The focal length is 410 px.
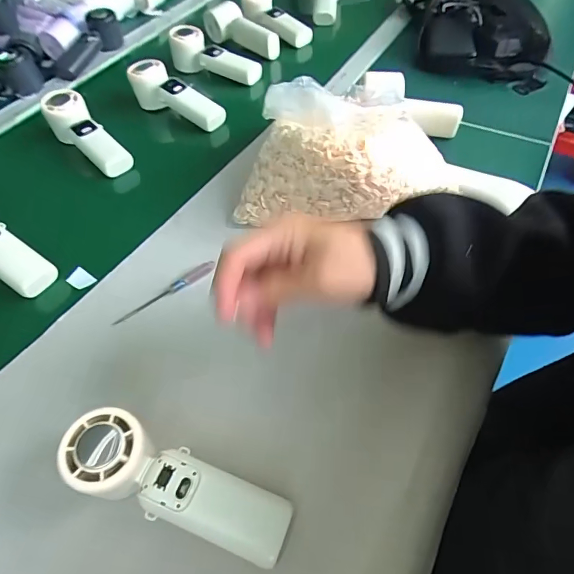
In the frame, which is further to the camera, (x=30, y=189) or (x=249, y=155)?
(x=30, y=189)

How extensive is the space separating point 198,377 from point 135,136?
1.642ft

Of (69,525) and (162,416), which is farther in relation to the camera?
(162,416)

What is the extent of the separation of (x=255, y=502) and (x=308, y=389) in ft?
0.33

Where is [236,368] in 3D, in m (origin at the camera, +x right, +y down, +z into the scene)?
(-0.046, 0.074, 0.368)

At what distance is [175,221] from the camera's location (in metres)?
0.48

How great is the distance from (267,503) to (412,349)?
16.7 centimetres

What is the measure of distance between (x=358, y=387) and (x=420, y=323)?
8.0cm

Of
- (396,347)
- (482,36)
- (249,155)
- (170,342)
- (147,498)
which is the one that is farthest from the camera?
(482,36)

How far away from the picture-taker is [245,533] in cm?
27.6

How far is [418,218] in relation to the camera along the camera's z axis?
285mm

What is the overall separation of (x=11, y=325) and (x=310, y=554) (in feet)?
1.41

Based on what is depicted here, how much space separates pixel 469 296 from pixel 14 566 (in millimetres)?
371

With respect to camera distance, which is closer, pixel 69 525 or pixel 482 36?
pixel 69 525

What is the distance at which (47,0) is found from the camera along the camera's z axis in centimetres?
82.7

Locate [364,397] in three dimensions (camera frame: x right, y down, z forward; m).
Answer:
(0.066, 0.094, 0.347)

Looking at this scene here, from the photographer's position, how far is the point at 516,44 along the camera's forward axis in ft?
2.10

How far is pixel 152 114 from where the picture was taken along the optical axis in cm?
65.2

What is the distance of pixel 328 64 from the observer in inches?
36.09

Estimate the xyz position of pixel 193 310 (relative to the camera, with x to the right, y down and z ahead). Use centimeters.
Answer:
(-9.4, 2.4, 40.9)

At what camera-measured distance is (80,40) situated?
0.73 m

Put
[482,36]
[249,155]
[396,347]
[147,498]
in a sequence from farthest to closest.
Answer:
[482,36]
[249,155]
[396,347]
[147,498]

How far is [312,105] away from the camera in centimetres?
40.6
